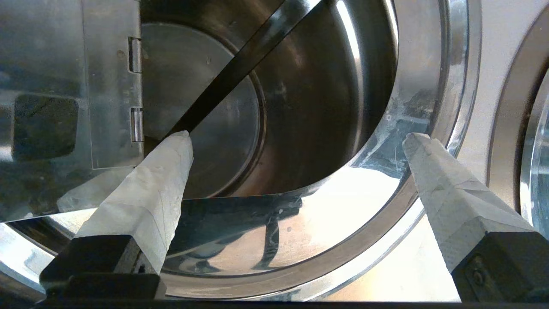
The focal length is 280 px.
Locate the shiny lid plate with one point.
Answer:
(279, 231)

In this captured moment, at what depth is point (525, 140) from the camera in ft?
0.67

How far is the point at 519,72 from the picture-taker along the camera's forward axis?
19.7 cm

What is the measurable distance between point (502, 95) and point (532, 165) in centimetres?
6.2

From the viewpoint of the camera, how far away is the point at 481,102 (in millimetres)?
191

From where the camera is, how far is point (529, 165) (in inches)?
8.14

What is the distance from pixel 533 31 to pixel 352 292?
0.22 meters

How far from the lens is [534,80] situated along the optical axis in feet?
0.67

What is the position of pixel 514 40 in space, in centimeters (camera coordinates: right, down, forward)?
(16.9, -8.3, 19.5)

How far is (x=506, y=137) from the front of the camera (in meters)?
0.20

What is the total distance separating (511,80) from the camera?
19.5 centimetres

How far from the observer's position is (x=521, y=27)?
19.6cm

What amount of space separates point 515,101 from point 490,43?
4.7cm

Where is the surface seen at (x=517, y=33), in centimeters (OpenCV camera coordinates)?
(17.1, -8.8, 19.5)
